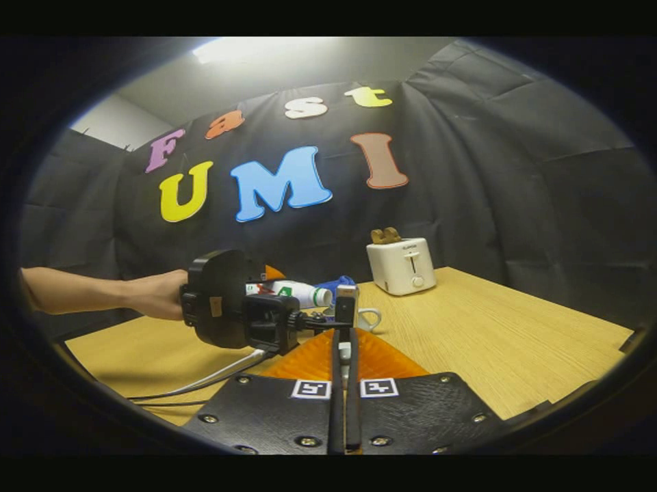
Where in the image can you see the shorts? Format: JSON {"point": null}
